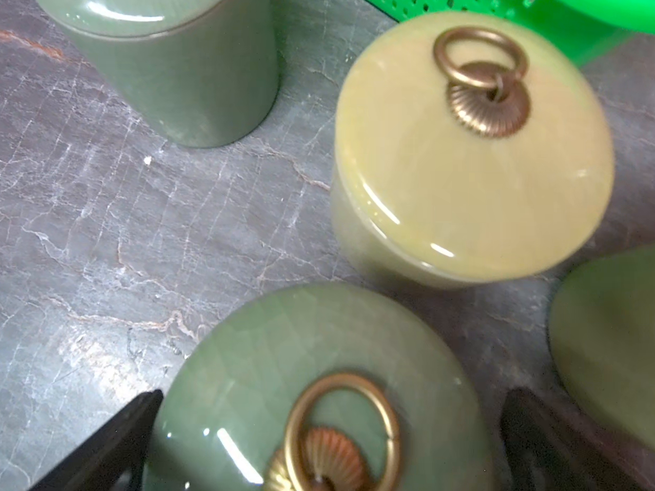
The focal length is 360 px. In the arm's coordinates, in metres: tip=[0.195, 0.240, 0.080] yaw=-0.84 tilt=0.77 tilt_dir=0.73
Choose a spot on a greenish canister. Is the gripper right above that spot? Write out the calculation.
Greenish canister: at (318, 332)
Going straight down, the gripper lands at: (329, 414)
Gap right in the picture ≈ -0.003 m
Gap up in the picture ≈ 0.019 m
Picture right, in the arm's axes = (cos(yaw), sin(yaw)) = (cos(-0.84), sin(-0.84)) = (0.667, -0.745)
Picture up, in the arm's axes = (-sin(yaw), cos(yaw)) = (0.745, 0.667)
Move = gap right · picture right + gap up · picture up = -0.003 · (0.667, -0.745) + 0.019 · (0.745, 0.667) = (0.012, 0.015) m
Target = tip + move = (0.195, 0.240) + (0.012, 0.015) = (0.207, 0.255) m
Length of the move = √(0.012² + 0.015²) = 0.019 m
Lined up (within 0.02 m)? 0.019 < 0.02, so yes
